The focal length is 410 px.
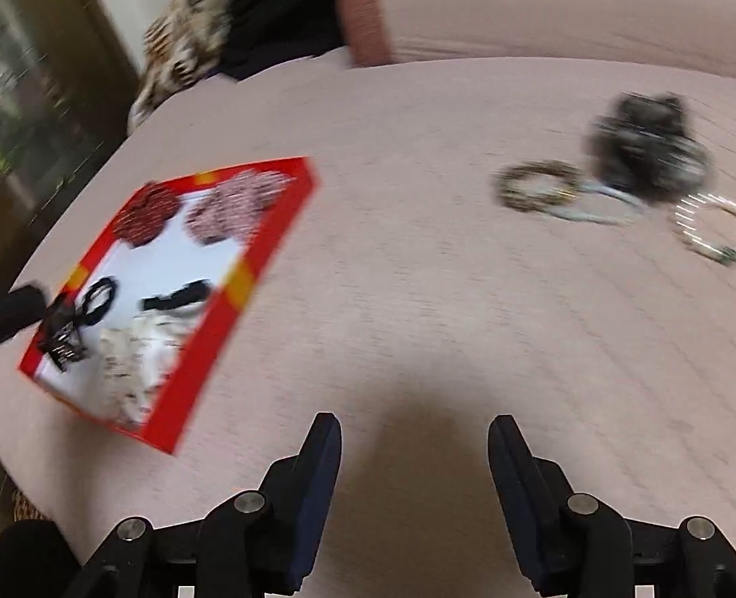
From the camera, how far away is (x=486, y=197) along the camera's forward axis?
28.6 cm

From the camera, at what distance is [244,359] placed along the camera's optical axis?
0.842 ft

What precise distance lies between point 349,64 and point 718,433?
694 mm

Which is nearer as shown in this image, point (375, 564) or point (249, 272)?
point (375, 564)

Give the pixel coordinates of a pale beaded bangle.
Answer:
(720, 230)

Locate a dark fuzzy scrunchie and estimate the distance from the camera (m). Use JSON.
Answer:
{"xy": [648, 143], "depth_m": 0.215}

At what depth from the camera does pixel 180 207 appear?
16.34 inches

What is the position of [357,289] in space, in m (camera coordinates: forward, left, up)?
(0.267, 0.007, 0.006)

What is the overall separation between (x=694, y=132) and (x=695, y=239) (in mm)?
153

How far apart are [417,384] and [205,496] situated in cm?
13.6

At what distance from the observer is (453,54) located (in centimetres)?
52.0

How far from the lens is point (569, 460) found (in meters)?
0.159

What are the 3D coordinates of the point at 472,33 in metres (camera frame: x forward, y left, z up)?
(0.485, -0.138, 0.382)

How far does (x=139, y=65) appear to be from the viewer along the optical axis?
1024mm

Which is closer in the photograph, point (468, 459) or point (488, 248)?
point (468, 459)

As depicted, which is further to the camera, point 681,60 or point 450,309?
point 681,60

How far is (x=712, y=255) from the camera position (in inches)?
7.61

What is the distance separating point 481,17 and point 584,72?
7.11 inches

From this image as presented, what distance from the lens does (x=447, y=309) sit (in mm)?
235

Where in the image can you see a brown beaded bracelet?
(537, 186)
